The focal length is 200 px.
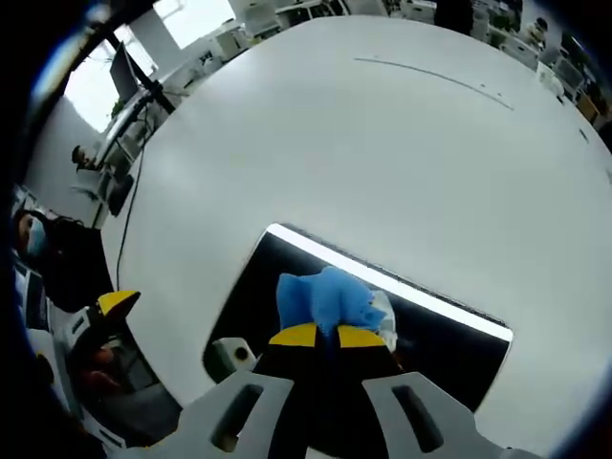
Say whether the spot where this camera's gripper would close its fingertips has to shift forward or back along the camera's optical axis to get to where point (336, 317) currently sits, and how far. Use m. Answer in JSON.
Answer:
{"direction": "back", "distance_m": 0.022}

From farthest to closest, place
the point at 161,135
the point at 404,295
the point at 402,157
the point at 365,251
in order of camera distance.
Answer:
the point at 161,135 > the point at 402,157 > the point at 365,251 > the point at 404,295

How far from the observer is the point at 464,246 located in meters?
0.133

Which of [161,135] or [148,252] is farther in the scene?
[161,135]

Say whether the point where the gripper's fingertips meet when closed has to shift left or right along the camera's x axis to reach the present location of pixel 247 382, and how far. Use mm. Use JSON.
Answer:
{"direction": "left", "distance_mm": 37}

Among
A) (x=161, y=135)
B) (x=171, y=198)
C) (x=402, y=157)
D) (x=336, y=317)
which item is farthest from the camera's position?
(x=161, y=135)

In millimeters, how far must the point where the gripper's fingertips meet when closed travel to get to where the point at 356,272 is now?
35

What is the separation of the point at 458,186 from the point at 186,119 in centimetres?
50.1

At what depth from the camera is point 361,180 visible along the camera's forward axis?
172 mm

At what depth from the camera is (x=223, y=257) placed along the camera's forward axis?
0.177 m

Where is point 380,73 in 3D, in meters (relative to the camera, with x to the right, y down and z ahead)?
(0.097, -0.255, 0.234)

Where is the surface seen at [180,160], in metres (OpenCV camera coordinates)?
(-0.229, -0.121, 0.260)

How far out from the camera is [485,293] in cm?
11.6

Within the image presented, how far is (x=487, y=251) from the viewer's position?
12.6 centimetres

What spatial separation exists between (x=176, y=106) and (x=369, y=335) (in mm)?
966

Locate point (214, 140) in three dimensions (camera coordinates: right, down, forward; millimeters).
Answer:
(-156, -140, 250)

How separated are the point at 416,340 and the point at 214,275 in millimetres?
181

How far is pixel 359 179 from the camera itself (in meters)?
0.173

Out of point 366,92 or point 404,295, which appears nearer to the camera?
point 404,295

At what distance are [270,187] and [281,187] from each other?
0.013 meters

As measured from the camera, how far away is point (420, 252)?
0.462ft

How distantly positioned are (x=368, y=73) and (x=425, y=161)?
0.657 feet

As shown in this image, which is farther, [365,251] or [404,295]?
[365,251]

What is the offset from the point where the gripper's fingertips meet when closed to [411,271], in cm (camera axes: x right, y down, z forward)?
(5.8, -2.7, 1.0)

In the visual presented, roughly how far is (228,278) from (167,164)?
0.874 ft

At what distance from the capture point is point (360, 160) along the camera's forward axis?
181 millimetres

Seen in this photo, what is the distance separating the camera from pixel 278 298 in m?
0.122
